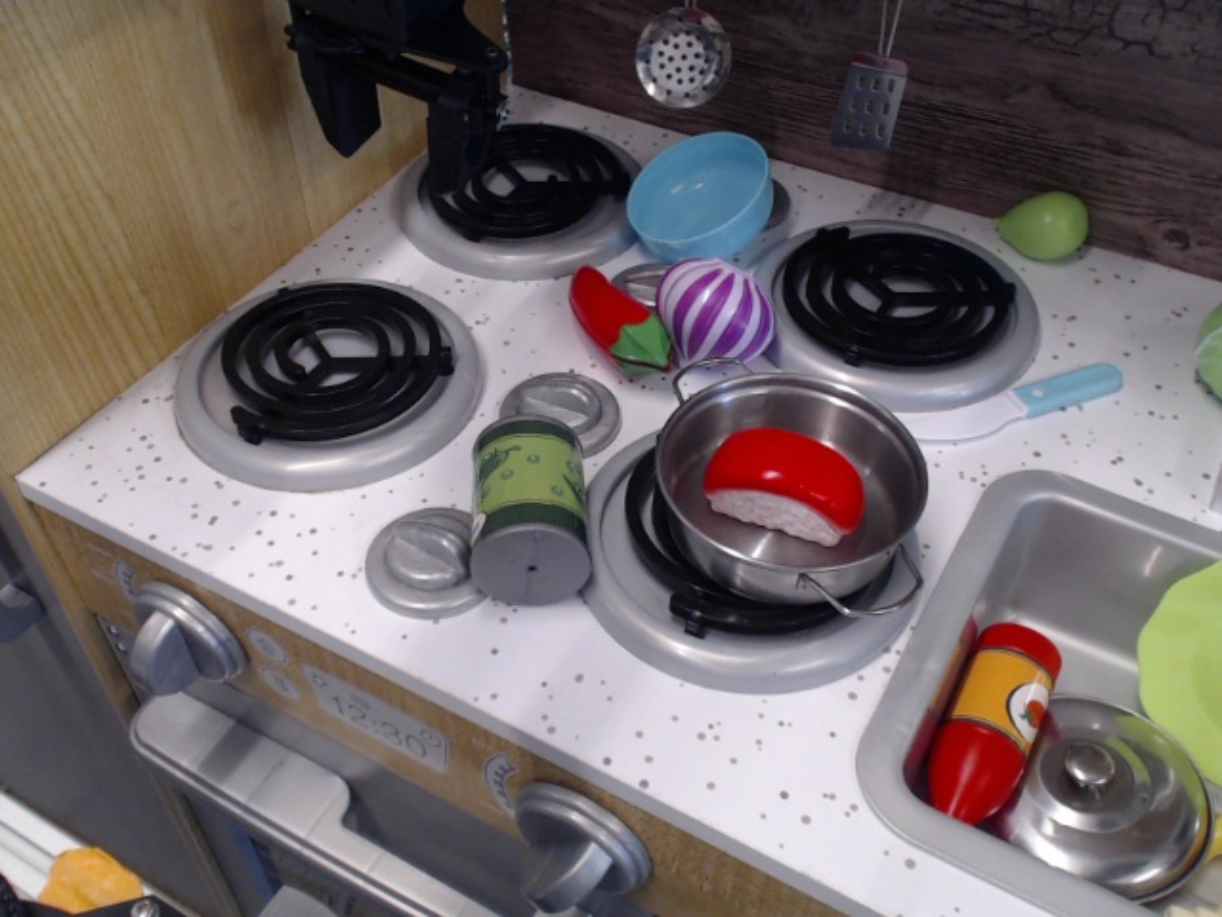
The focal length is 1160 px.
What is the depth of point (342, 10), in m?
0.451
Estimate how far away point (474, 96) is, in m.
0.451
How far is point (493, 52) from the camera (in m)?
0.440
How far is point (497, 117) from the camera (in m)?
0.451
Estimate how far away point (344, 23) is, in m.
0.446
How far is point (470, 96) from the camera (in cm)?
44.8
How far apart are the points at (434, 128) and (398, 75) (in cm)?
2.6
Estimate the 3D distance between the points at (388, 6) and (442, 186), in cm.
7.8
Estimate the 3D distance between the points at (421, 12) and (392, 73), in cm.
3.2
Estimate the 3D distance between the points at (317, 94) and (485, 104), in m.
0.078
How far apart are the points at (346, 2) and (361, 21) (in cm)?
0.8
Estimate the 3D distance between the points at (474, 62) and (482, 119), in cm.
2.5
